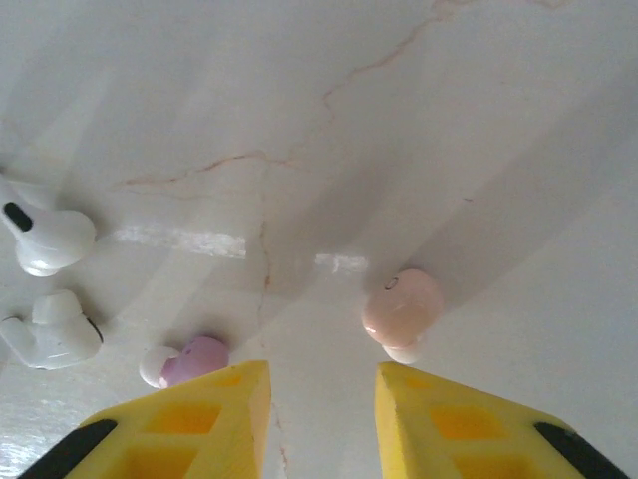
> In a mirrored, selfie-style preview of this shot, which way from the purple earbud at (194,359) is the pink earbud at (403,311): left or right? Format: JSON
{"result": "left"}
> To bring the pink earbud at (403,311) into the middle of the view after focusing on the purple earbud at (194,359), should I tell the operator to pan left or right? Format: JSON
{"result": "right"}
